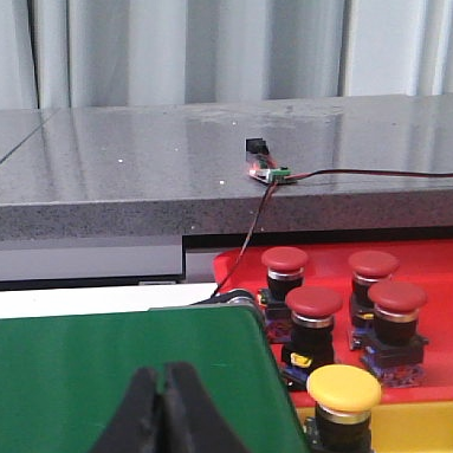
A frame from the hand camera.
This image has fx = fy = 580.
Would you say the red button located at (x=309, y=301) is wider than 0.08 meters? no
Direction in the image for moving the red button located at (x=309, y=301) to the yellow button located at (x=343, y=388)? Answer up or down. down
Assuming the camera doesn't move, which way should the yellow button located at (x=343, y=388) be pushed sideways so it sits in the horizontal centre of the image? left
